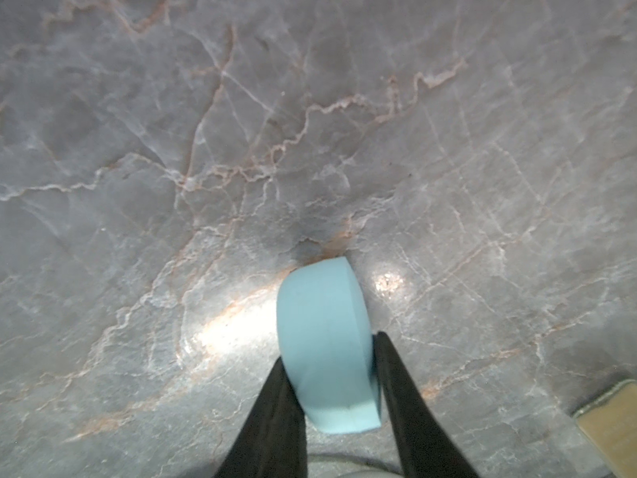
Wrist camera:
How far is it from the surface at (283, 120) over to the surface at (495, 107)? Use centimetres.
Answer: 7.9 centimeters
How far is it from the surface at (163, 47) over to the surface at (408, 66)? Use centimetres.
Answer: 8.0 centimeters
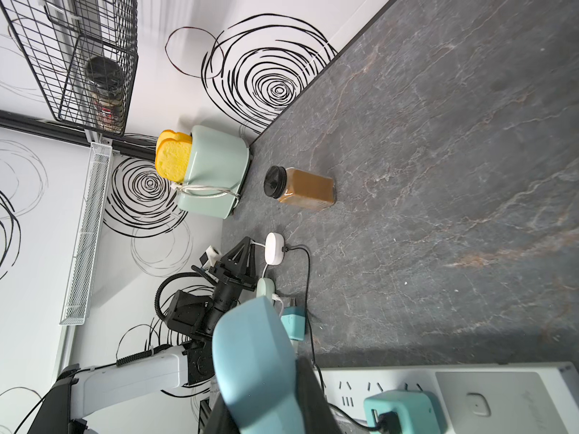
How far is it from the surface at (278, 43) over to the surface at (330, 343)? Use centimetres.
Answer: 50.5 centimeters
How far is it from the surface at (280, 225) over to the surface at (414, 347)? Use centimetres.
Answer: 29.7 centimeters
